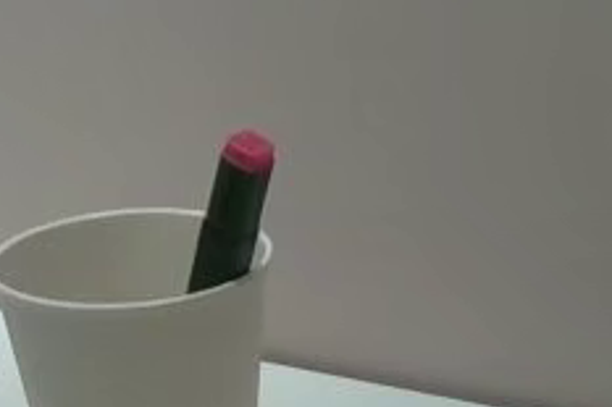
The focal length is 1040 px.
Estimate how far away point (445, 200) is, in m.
0.447
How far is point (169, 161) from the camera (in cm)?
49.2
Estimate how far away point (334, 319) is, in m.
0.492
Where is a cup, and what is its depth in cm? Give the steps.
Position in the image: (137, 366)
Opposite edges: (30, 401), (256, 401)
Apparent size = 256 − 30 = 226 px
True size ≈ 6.8 cm
Depth = focal length × true size / apparent size = 1040 × 6.8 / 226 = 31.3 cm
